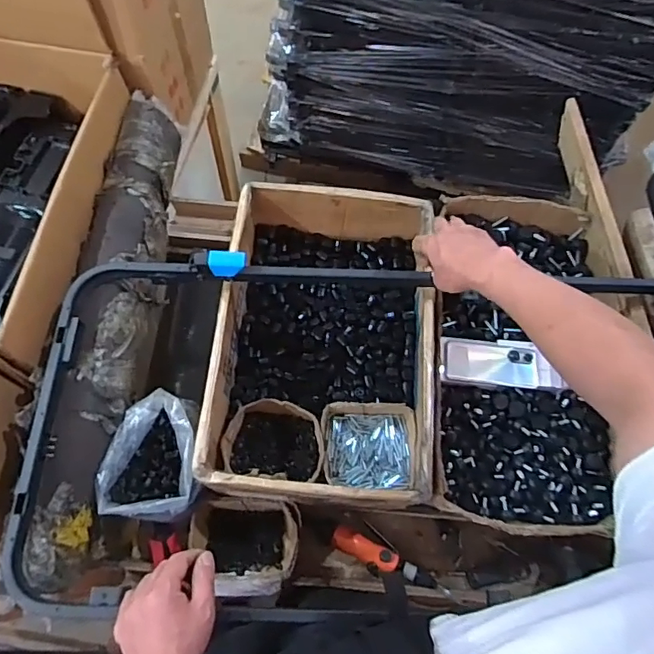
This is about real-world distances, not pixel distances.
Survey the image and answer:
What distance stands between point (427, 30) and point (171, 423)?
1.20 metres

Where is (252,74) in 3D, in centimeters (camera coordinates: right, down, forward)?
(-32.3, -108.7, 224.0)

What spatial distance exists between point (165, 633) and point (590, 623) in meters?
0.43

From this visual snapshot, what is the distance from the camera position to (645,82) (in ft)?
4.33

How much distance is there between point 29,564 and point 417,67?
4.898 feet

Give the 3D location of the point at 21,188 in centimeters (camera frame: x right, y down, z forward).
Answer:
(-55.7, -25.3, 94.7)

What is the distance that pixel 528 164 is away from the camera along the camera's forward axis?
1.68 meters

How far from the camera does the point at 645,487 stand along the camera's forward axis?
0.37 meters

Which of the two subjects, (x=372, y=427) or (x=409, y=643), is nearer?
(x=409, y=643)

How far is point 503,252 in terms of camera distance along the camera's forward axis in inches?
24.76

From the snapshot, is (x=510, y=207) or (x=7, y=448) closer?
(x=7, y=448)

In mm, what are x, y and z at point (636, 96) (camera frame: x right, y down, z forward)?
(816, -609, 1371)

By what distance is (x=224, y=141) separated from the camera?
1479mm

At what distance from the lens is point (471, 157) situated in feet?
5.96

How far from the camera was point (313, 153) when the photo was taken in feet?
5.93

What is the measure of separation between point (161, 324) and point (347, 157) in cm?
104.8

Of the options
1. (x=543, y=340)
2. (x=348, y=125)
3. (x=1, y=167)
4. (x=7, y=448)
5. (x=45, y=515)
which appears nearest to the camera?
(x=543, y=340)

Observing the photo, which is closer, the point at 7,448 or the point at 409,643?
the point at 409,643

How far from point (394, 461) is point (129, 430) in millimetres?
429

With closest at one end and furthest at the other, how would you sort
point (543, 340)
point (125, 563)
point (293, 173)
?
point (543, 340) < point (125, 563) < point (293, 173)

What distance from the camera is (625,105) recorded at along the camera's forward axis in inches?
55.84

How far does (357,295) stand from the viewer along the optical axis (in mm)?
1000

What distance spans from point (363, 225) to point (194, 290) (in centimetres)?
37.6
